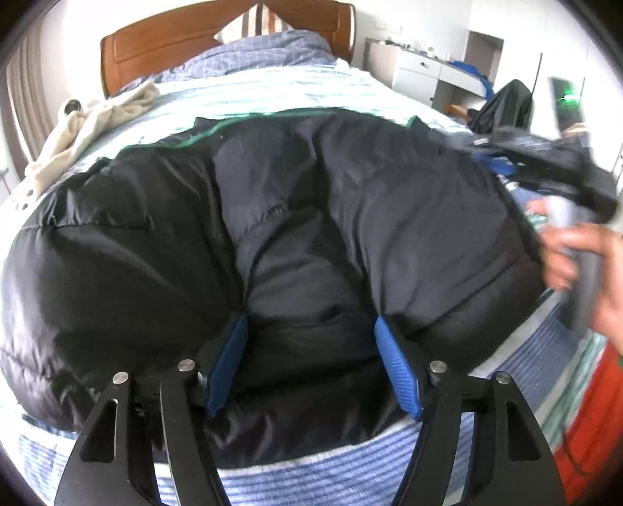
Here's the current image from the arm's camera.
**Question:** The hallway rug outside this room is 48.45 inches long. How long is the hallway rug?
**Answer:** 48.45 inches

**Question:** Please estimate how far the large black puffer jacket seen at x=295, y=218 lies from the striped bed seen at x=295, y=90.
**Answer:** That's roughly 0.639 m.

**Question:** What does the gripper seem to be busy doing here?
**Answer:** It seems to be handling a puffy black item on a bed, perhaps to fold or straighten it.

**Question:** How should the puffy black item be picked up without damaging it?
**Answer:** Pinch a good fold of the fabric gently and lift slowly so the shell doesn't snag or tear.

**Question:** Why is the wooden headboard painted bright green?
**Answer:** It isn't green; it's brown.

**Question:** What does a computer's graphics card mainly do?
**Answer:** Renders images for the display

